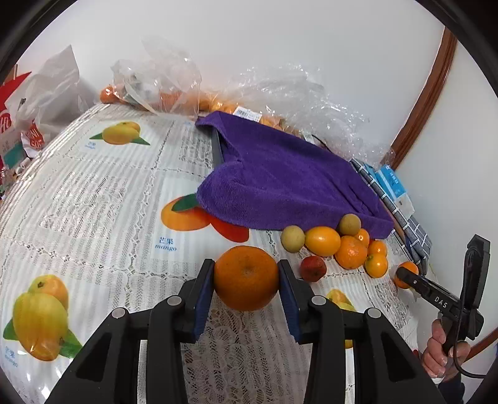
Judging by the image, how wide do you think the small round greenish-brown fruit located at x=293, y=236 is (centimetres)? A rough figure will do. about 2 cm
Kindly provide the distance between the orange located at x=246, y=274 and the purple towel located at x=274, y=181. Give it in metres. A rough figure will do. about 0.17 m
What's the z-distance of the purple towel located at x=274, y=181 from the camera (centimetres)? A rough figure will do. about 25 cm
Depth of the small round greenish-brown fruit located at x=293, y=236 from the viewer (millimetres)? about 174 mm
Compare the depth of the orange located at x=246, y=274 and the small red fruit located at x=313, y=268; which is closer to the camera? the orange
